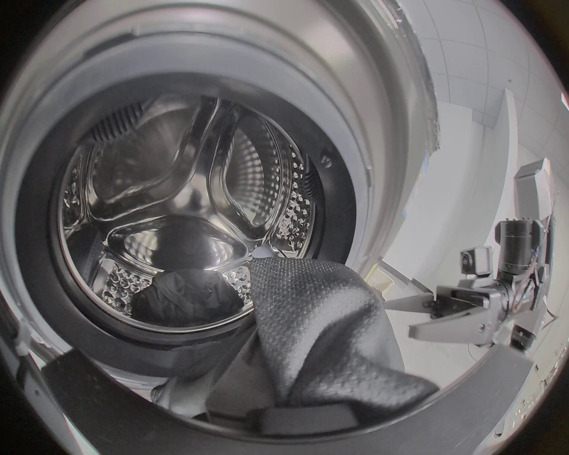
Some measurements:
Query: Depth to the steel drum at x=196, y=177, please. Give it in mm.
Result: 286 millimeters
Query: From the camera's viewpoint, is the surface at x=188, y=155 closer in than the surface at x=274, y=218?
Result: Yes
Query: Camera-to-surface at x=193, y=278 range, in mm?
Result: 351 millimeters
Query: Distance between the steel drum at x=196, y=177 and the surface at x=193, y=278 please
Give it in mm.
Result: 251 millimeters
